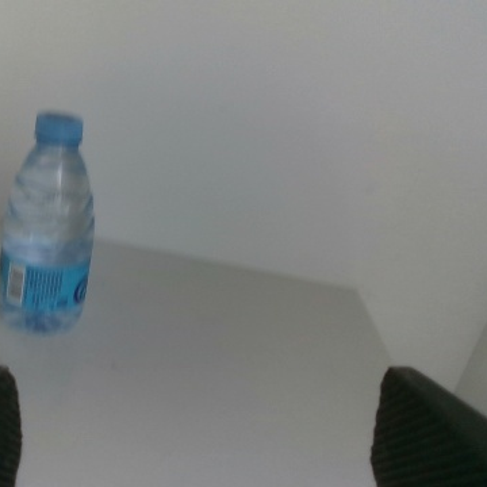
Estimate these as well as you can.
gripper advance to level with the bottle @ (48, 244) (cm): 30.7
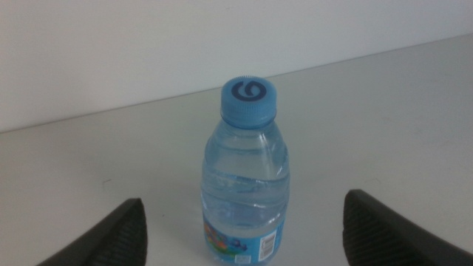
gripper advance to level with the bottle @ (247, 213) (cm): 9.9
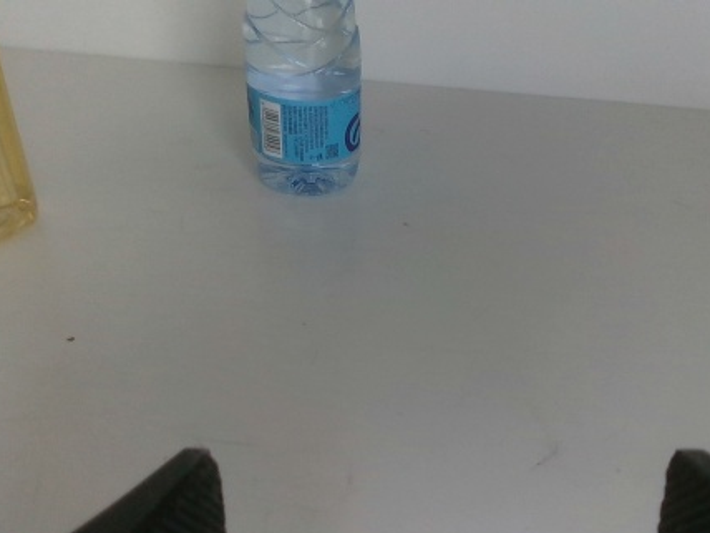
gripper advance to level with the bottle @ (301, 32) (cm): 32.8
